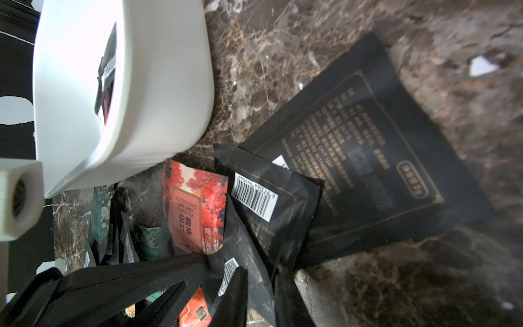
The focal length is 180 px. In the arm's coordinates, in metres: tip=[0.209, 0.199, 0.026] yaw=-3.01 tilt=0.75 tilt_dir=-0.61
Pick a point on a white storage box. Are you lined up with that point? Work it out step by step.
White storage box: at (164, 86)
Spot straight below the gripper: (273, 261)
Gap right in the picture ≈ -0.041 m
Gap up in the picture ≈ 0.090 m
Picture right, in the arm's axes = (cos(yaw), sin(yaw)) = (cos(-3.01), sin(-3.01)) = (-0.991, -0.131)
Picture up, in the arm's axes = (-sin(yaw), cos(yaw)) = (0.131, -0.991)
Move = gap right × picture right + gap up × picture up = -0.041 × (-0.991, -0.131) + 0.090 × (0.131, -0.991) = (0.052, -0.084) m
Goal = tip + move = (0.209, 0.199) + (0.052, -0.084) = (0.261, 0.115) m
Distance to move = √(0.052² + (-0.084)²) = 0.099 m
Lined up (within 0.02 m)? 0.099 ≥ 0.02, so no
